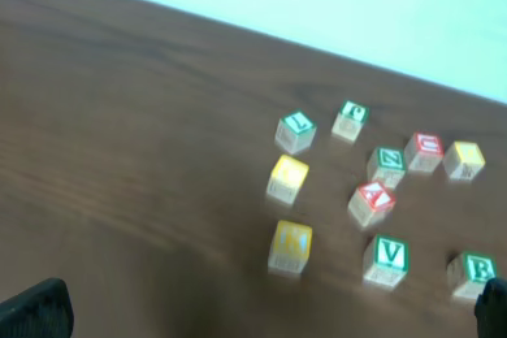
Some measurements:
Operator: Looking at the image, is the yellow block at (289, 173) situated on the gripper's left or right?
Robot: Right
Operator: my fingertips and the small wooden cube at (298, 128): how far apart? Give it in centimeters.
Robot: Approximately 35.2 centimeters
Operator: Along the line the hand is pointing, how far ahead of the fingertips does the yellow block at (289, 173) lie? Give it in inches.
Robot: Approximately 11.1 inches
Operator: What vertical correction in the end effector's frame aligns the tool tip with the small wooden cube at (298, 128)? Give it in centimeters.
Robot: 9.6 centimeters down
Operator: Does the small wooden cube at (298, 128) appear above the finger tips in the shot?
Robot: Yes
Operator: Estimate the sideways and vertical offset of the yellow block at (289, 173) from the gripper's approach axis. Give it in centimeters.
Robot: 1.7 centimeters right; 12.0 centimeters down
